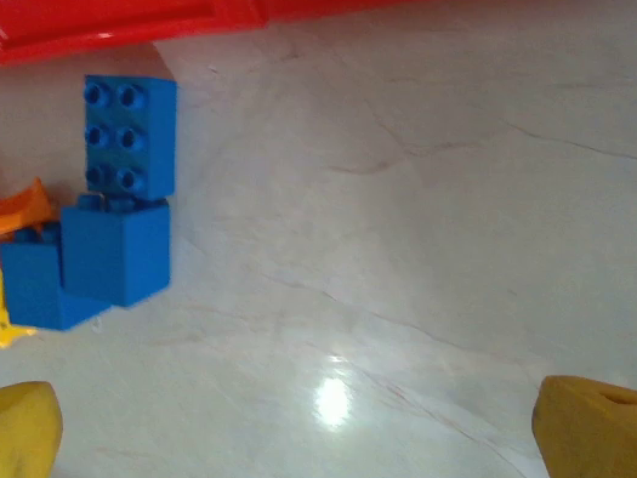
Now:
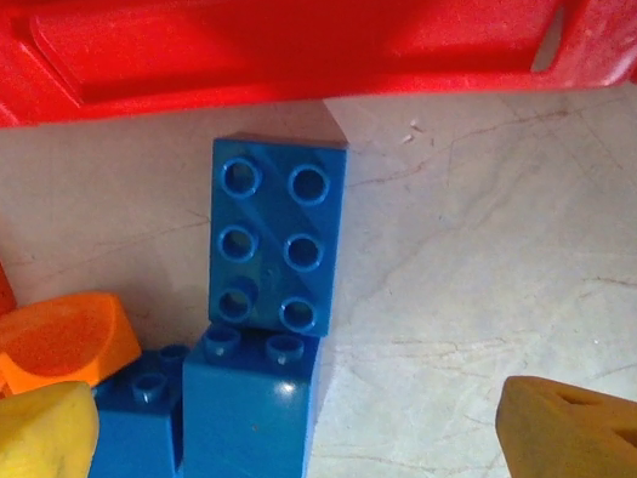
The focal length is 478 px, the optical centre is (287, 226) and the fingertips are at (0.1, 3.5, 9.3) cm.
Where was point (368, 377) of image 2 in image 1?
[200, 246]
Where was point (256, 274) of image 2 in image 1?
[111, 159]
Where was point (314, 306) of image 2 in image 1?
[137, 175]
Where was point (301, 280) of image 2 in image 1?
[131, 159]
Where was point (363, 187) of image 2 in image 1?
[187, 111]
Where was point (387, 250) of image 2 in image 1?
[204, 153]
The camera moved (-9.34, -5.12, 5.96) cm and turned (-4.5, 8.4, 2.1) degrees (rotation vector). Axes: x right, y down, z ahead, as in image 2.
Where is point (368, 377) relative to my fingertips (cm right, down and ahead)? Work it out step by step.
Same point in image 1: (200, 246)
Lens distortion: small
Without the rotation = (200, 246) rotated by (4.5, -8.4, -2.1) degrees = (125, 213)
Disparity in x = 125 - 368 = -243 px
Pixels from centre = 125 - 287 = -162 px
Depth = (focal length · move right - pixels from centre · move ahead) / disparity = (478 · (-9.34) - (-162) · 5.96) / (-243) = (-4464.52 - (-965.52)) / (-243) = -3499 / (-243) = 14.4 cm
Right of the camera = (x - centre x) · depth / focal length = (368 - 287) · 14.4 / 478 = 2.4 cm
Down from the camera = (y - centre y) · depth / focal length = (377 - 226) · 14.4 / 478 = 4.5 cm
Offset = (right, down, depth) - fingertips = (2.4, 4.5, 14.4) - (0.1, 3.5, 9.3) = (2.3, 1.0, 5.1) cm
Between the fingers? no
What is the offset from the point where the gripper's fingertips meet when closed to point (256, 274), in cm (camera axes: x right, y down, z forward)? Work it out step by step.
Same point in image 1: (111, 159)
Lens distortion: small
Without the rotation = (111, 159) rotated by (4.5, -8.4, -2.1) degrees = (20, 122)
Disparity in x = 20 - 256 = -236 px
Pixels from centre = 20 - 287 = -267 px
Depth = (focal length · move right - pixels from centre · move ahead) / disparity = (478 · (-9.34) - (-267) · 5.96) / (-236) = (-4464.52 - (-1591.32)) / (-236) = -2873.2 / (-236) = 12.2 cm
Right of the camera = (x - centre x) · depth / focal length = (256 - 287) · 12.2 / 478 = -0.8 cm
Down from the camera = (y - centre y) · depth / focal length = (274 - 226) · 12.2 / 478 = 1.2 cm
Offset = (right, down, depth) - fingertips = (-0.8, 1.2, 12.2) - (0.1, 3.5, 9.3) = (-0.9, -2.3, 2.9) cm
Between the fingers? no
